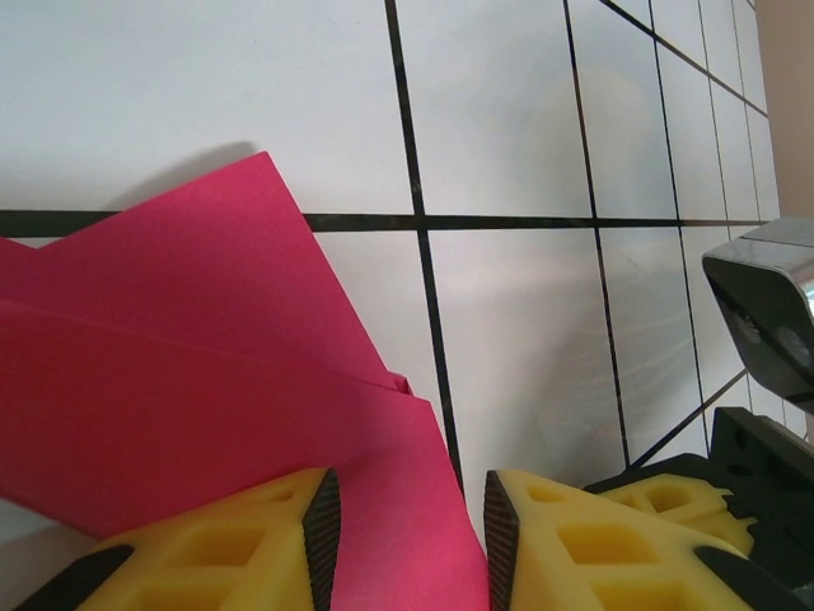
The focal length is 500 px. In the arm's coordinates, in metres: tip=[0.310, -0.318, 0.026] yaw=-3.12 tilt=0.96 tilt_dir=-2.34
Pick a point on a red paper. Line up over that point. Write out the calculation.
Red paper: at (216, 264)
Spot straight below the gripper: (362, 481)
Offset right in the picture ≈ -0.032 m
Offset up in the picture ≈ 0.041 m
Picture right, in the arm's axes = (cos(yaw), sin(yaw)) = (cos(-3.12), sin(-3.12)) = (-1.000, -0.022)
Picture up, in the arm's axes = (-sin(yaw), cos(yaw)) = (0.022, -1.000)
Move = offset right × picture right + offset up × picture up = -0.032 × (-1.000, -0.022) + 0.041 × (0.022, -1.000) = (0.033, -0.040) m
Target = tip + move = (0.310, -0.318) + (0.033, -0.040) = (0.343, -0.358) m
Distance to move = √(0.033² + (-0.040)²) = 0.052 m
Already lined up (within 0.02 m)? 0.052 ≥ 0.02, so no
